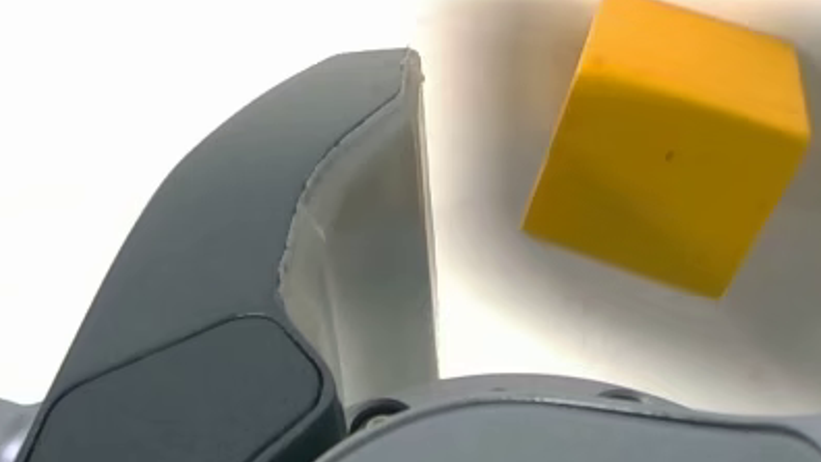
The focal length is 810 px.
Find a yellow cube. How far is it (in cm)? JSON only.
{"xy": [681, 135], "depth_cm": 14.0}
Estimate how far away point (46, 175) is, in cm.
25.9
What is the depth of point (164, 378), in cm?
7.2
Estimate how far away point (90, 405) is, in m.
0.071
